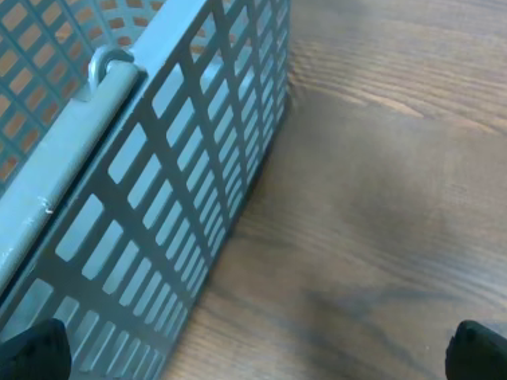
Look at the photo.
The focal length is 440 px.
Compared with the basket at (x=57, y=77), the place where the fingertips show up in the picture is lower.
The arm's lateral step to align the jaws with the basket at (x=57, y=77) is 0.206 m left.
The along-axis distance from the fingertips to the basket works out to 0.383 m.
